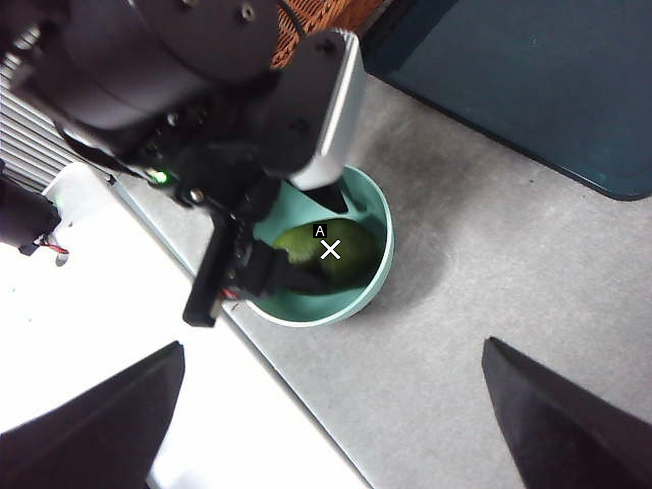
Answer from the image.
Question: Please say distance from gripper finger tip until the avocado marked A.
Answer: 7.2 in

